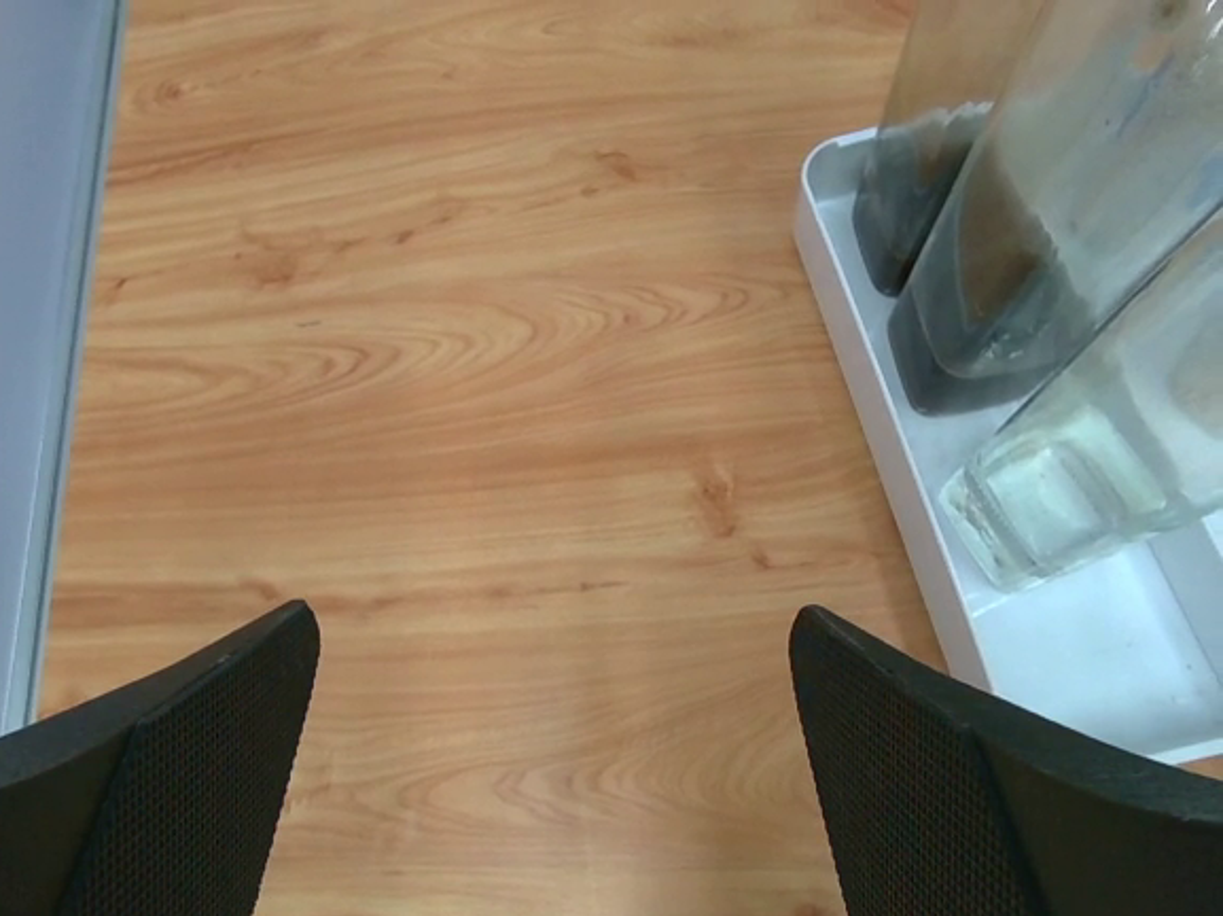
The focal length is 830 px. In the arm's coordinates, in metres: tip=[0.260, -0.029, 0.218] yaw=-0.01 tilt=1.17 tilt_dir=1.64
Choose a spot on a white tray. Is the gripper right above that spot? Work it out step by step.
White tray: at (1111, 647)
Where the gripper would land: (639, 709)
Gap right in the picture ≈ 0.185 m
Gap up in the picture ≈ 0.023 m
Picture right, in the arm's axes = (cos(yaw), sin(yaw)) = (cos(-0.01), sin(-0.01)) = (1.000, -0.010)
Picture up, in the arm's axes = (-sin(yaw), cos(yaw)) = (0.010, 1.000)
Move = gap right × picture right + gap up × picture up = 0.185 × (1.000, -0.010) + 0.023 × (0.010, 1.000) = (0.185, 0.021) m
New position = tip + move = (0.260, -0.029) + (0.185, 0.021) = (0.445, -0.008) m
Distance to move = √(0.185² + 0.021²) = 0.186 m
Lined up (within 0.02 m)? 0.186 ≥ 0.02, so no
